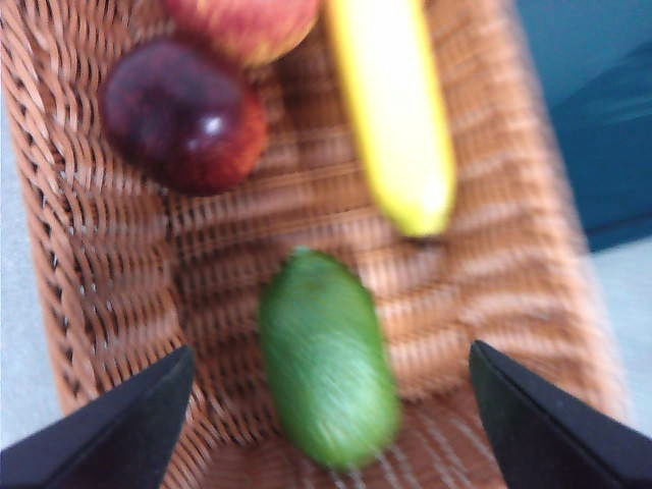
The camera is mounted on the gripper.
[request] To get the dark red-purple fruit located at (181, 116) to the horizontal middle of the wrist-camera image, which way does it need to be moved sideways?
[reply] right
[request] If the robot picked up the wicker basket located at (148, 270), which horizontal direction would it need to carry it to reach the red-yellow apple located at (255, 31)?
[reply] right
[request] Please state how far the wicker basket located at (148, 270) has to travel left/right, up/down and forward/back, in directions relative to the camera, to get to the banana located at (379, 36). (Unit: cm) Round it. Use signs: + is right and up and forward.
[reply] [10, 10, 0]
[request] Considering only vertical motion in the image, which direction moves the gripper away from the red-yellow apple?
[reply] down
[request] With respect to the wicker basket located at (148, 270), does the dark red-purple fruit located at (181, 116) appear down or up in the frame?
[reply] up
